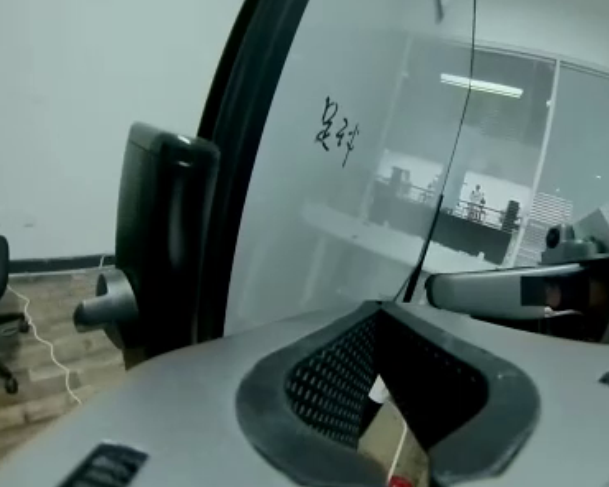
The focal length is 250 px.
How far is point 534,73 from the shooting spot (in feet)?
3.159

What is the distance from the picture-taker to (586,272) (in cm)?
9.6

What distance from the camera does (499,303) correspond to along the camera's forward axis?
13.3cm

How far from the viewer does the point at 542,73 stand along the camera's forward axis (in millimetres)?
925

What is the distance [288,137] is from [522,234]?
1.890 meters

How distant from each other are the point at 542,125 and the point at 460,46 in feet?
4.842

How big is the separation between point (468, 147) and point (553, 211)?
0.779 m

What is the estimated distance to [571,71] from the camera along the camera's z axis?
0.778m

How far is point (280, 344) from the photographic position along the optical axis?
82mm

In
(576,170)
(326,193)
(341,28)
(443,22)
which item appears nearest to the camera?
(341,28)

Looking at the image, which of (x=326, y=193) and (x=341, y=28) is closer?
(x=341, y=28)

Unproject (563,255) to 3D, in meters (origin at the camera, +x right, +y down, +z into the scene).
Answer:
(0.192, 0.023, 0.128)

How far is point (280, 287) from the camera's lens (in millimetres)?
147

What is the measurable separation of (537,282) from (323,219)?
0.146m

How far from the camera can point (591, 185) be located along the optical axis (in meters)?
0.918

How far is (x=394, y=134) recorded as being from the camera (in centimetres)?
21.1

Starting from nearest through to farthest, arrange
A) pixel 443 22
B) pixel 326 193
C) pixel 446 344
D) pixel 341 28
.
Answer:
pixel 446 344, pixel 341 28, pixel 326 193, pixel 443 22

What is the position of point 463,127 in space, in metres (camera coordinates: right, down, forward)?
(1.131, -0.814, 1.401)

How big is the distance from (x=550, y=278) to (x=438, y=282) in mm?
76

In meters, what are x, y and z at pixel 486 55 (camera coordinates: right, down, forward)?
(1.296, -1.367, 1.142)

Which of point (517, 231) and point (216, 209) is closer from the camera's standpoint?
point (216, 209)

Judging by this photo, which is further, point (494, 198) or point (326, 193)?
point (494, 198)

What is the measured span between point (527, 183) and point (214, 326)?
6.273ft
